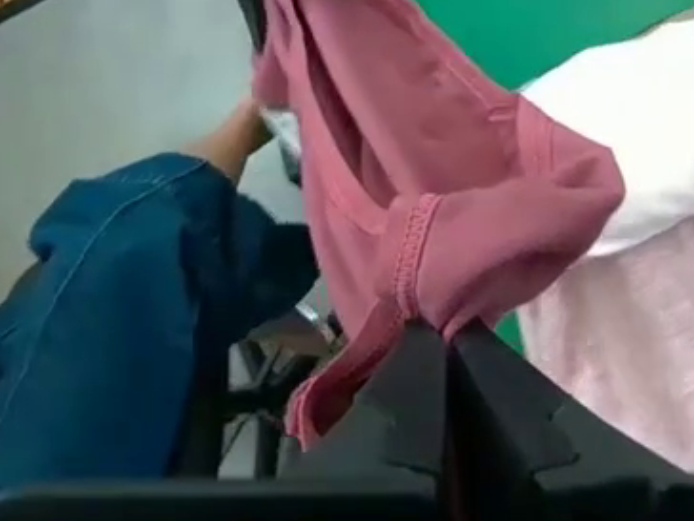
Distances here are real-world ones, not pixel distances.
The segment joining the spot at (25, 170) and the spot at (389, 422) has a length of 219.9 centimetres.
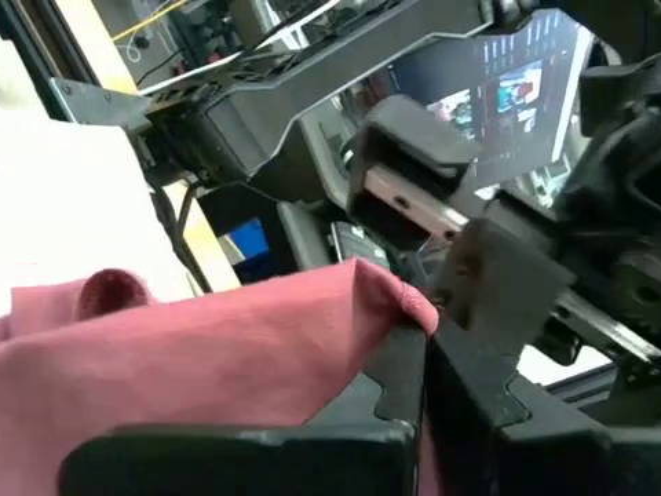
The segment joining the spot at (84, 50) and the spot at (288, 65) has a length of 22.1 centimetres.
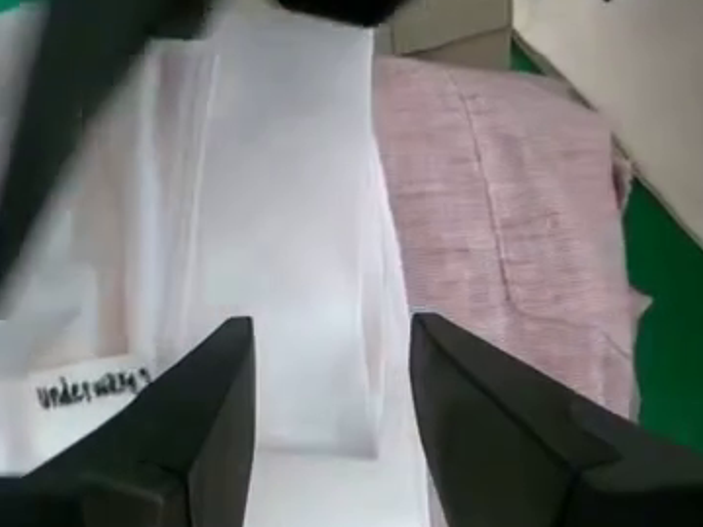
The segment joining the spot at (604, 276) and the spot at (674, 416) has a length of 19.4 centimetres.
